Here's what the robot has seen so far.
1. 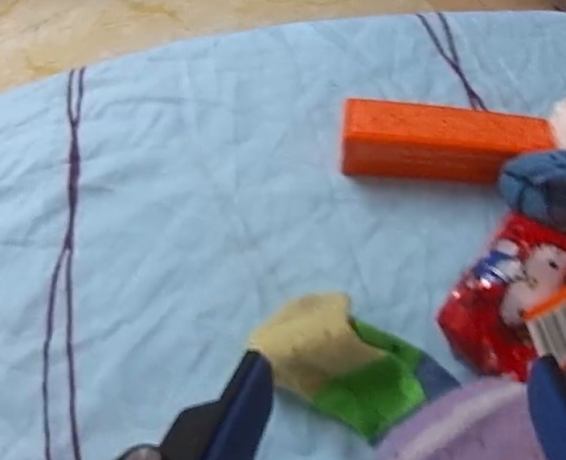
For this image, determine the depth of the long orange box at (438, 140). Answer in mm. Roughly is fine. 189mm
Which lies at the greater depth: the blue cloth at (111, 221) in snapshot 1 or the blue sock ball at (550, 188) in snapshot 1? the blue cloth
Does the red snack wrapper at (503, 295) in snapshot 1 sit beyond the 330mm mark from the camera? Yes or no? no
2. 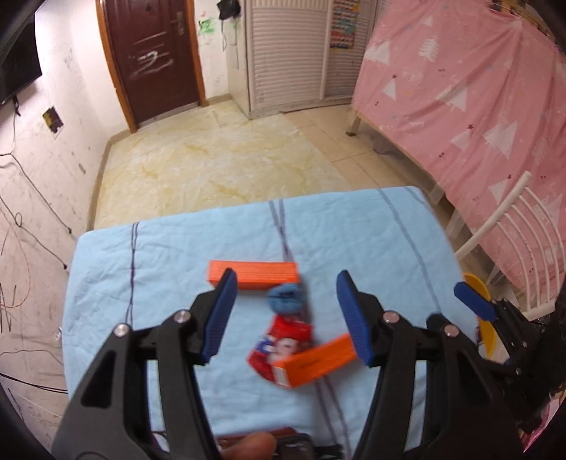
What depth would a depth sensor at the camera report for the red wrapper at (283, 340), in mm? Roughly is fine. 170mm
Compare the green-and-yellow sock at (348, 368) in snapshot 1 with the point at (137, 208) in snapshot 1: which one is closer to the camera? the green-and-yellow sock at (348, 368) in snapshot 1
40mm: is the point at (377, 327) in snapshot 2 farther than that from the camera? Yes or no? yes
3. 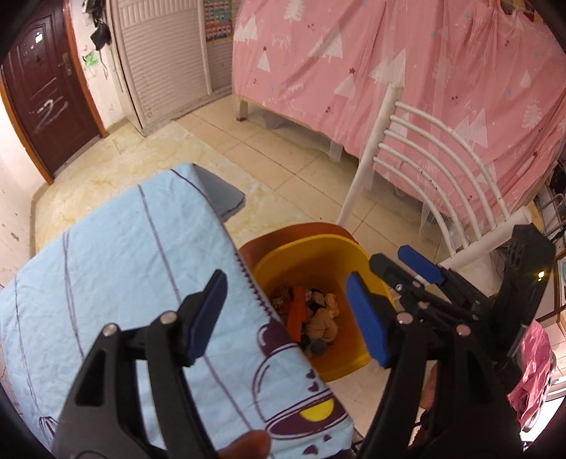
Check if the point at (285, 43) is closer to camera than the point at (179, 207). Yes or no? no
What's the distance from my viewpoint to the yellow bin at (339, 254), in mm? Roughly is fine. 400mm
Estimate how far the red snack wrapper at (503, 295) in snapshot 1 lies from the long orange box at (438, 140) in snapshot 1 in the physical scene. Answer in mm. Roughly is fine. 70mm
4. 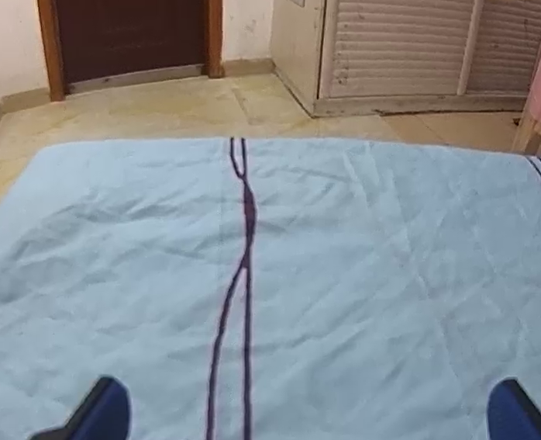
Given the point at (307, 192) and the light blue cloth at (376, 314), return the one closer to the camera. the light blue cloth at (376, 314)
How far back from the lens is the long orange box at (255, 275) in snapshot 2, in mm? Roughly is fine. 211mm
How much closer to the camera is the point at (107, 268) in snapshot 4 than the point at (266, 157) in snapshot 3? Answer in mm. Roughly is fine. 1224mm
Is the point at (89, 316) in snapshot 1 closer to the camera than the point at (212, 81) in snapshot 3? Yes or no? yes
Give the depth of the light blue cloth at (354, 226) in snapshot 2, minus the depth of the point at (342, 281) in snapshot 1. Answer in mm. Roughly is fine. 88mm
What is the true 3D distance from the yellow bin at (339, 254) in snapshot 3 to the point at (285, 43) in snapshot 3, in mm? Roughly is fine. 1254mm
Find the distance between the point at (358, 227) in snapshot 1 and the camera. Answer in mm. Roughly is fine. 199mm
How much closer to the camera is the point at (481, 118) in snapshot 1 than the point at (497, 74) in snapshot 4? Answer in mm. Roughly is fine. 2021mm
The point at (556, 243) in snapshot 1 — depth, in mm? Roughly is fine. 156mm
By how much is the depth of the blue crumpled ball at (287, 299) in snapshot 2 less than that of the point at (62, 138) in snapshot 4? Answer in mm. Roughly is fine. 1722mm
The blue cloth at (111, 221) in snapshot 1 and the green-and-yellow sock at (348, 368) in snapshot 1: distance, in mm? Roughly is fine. 121mm
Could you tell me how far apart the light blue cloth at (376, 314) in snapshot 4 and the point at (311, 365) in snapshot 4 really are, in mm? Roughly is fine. 38mm
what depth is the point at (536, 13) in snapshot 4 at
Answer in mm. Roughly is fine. 2044mm
